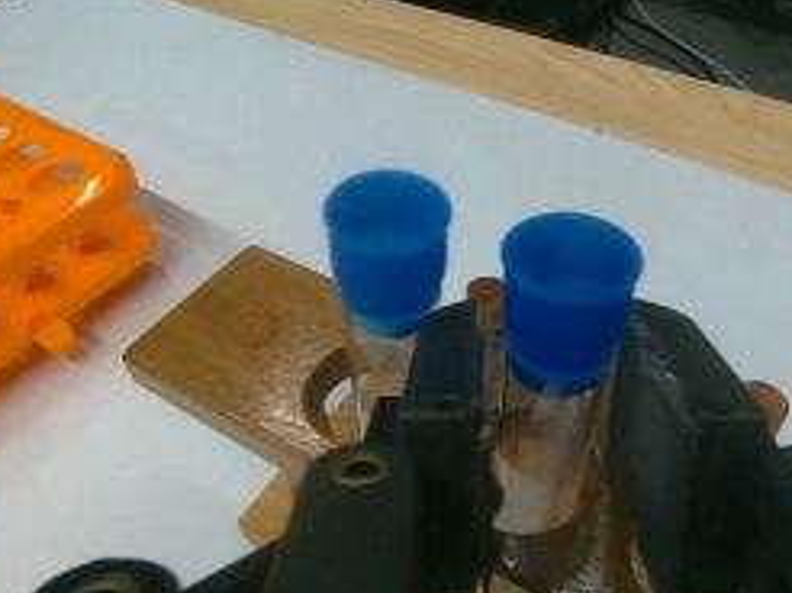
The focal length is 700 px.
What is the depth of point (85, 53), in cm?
39.0
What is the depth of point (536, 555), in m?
0.084
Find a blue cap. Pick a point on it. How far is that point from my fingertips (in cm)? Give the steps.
Where the fingertips would meet: at (536, 365), depth ≈ 11.2 cm
Blue cap: at (571, 256), depth ≈ 7.6 cm
Forward = object depth - fingertip depth = 7.6 - 11.2 = -3.6 cm
Right of the fingertips ≈ 0.1 cm
Down from the fingertips ≈ -1.4 cm
Distance = √(forward² + right² + down²) = √((-3.6)² + 0.1² + (-1.4)²) = 3.9 cm
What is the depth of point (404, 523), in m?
0.063
